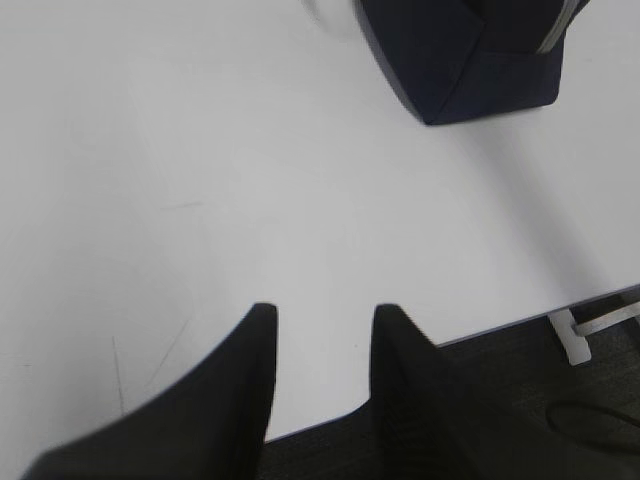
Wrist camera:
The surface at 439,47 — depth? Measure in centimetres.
About 43.4 cm from the camera.
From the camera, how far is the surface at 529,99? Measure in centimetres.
About 46.6 cm from the camera.
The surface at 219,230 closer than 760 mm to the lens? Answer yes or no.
yes
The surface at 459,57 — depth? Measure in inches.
Around 16.9 in.
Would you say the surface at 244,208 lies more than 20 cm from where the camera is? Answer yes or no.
yes
